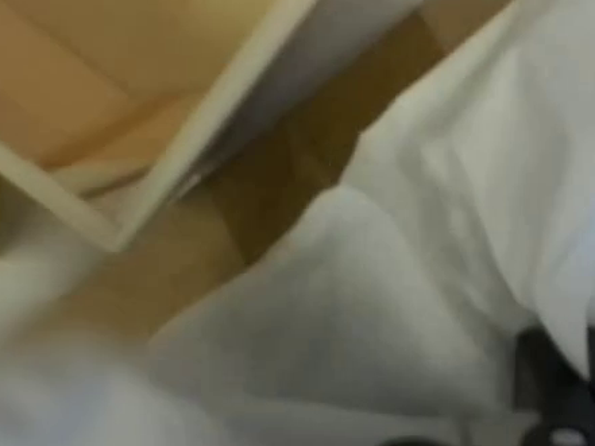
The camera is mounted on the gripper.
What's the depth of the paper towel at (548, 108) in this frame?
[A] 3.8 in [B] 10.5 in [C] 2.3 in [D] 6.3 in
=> [D] 6.3 in
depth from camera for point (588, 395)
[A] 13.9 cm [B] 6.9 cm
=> [A] 13.9 cm
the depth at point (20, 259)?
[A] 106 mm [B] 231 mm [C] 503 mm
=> [B] 231 mm
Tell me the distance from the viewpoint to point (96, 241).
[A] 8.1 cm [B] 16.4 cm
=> [B] 16.4 cm
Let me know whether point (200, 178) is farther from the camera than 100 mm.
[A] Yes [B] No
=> [A] Yes
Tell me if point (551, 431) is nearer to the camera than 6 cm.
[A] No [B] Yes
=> [A] No
